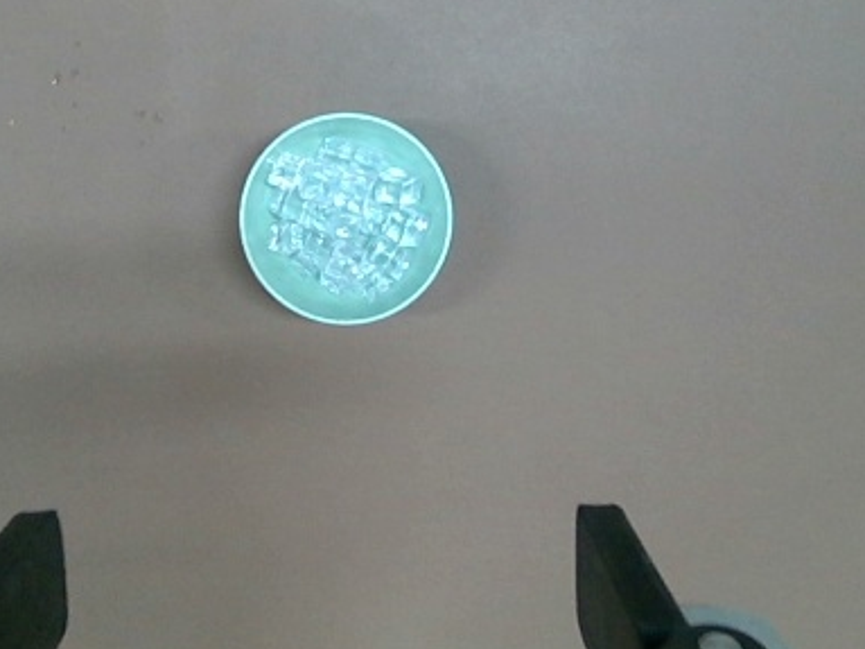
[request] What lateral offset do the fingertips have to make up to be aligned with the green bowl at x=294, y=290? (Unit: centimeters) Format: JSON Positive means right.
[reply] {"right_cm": -4.0}
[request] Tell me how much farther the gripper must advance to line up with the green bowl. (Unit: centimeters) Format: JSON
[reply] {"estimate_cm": 40.7}
